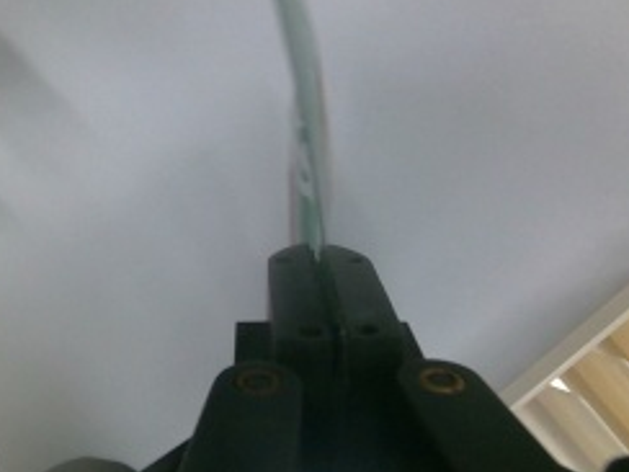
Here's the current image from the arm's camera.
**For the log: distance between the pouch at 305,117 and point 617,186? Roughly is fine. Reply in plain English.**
Going straight from the pouch at 305,117 to point 617,186 covers 17 centimetres.

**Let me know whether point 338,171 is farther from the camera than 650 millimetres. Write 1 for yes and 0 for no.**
0

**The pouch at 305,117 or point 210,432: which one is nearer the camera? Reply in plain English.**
Of the pouch at 305,117 and point 210,432, the camera is closer to point 210,432.

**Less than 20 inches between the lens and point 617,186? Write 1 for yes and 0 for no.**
1

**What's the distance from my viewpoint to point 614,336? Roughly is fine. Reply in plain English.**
From the lens, point 614,336 is about 28 centimetres away.

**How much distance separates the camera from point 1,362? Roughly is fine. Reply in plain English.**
Relative to the camera, point 1,362 sits at a depth of 31 centimetres.

